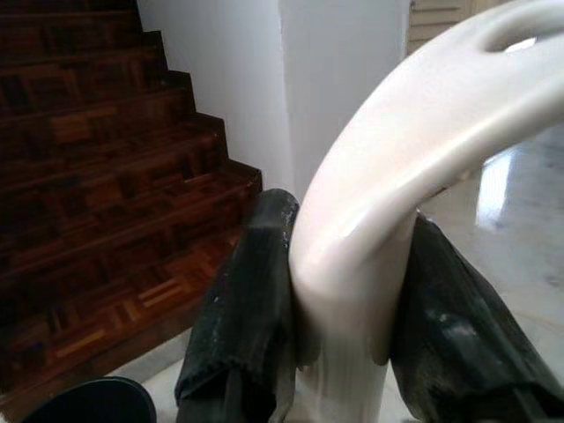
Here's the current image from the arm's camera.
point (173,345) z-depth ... 38 inches
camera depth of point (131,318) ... 37 inches
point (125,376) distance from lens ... 36 inches
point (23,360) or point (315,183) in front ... point (315,183)
